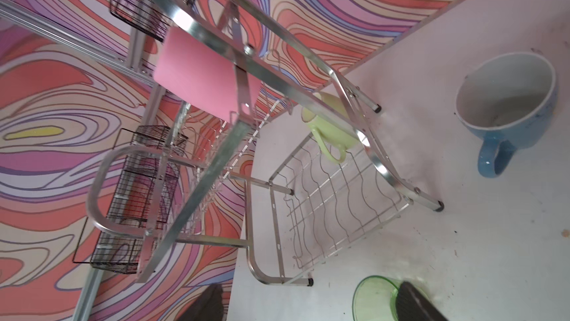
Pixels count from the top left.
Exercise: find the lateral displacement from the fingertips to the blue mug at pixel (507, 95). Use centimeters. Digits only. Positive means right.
25.7
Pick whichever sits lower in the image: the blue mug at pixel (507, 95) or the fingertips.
the fingertips
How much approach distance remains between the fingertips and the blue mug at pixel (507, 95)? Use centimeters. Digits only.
22.2
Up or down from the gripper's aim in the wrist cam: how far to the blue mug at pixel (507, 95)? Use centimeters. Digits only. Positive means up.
3.8
